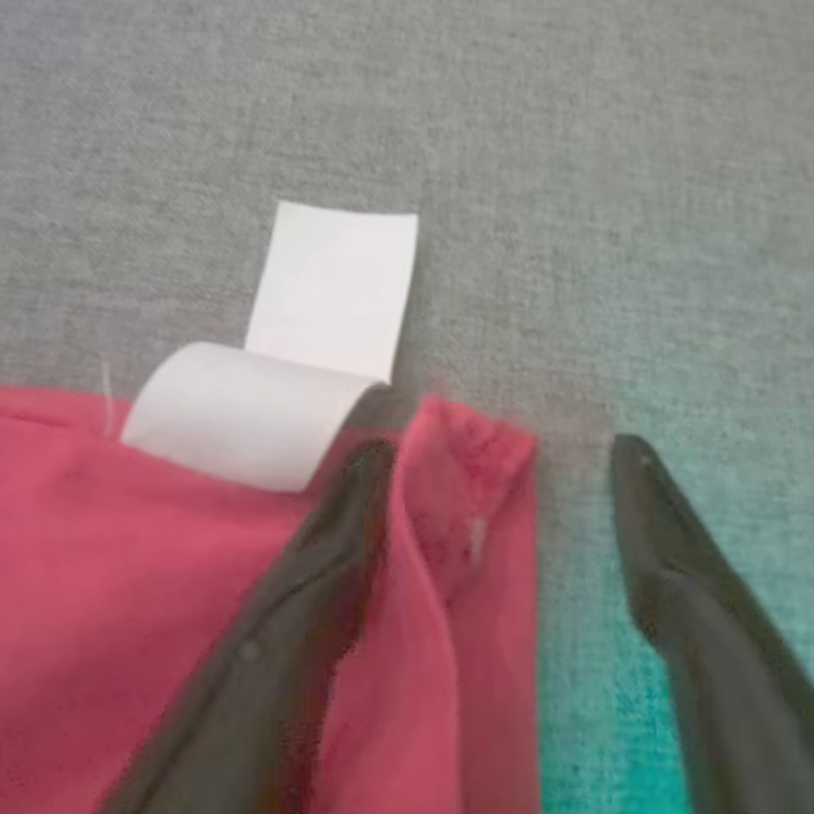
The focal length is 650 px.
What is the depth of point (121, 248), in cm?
11.1
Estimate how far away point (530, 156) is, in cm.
12.9
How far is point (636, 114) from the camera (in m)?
0.137
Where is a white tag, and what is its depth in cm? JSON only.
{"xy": [241, 410], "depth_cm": 9.6}
